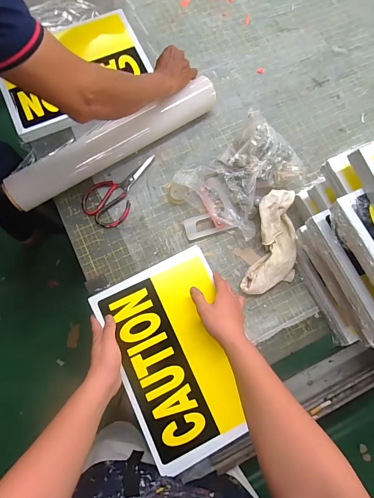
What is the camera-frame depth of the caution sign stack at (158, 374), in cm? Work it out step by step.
Edges: (144, 269), (219, 449)
Physical size across the line of sight ≈ 38.8 cm
Size in the image = √((219 - 144)² + (449 - 269)²) = 195 px
Focal length ≈ 310 px
Depth = focal length · physical size / size in the image = 310 · 38.8 / 195 = 61.7 cm
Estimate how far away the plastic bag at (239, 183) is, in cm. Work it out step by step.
Edges: (191, 205), (272, 127)
Physical size across the line of sight ≈ 24.6 cm
Size in the image = √((272 - 191)² + (205 - 127)²) = 112 px
Depth = focal length · physical size / size in the image = 310 · 24.6 / 112 = 68.1 cm
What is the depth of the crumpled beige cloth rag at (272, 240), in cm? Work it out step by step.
Edges: (286, 190), (262, 294)
Physical size across the line of sight ≈ 23.1 cm
Size in the image = √((286 - 262)² + (294 - 190)²) = 107 px
Depth = focal length · physical size / size in the image = 310 · 23.1 / 107 = 66.9 cm
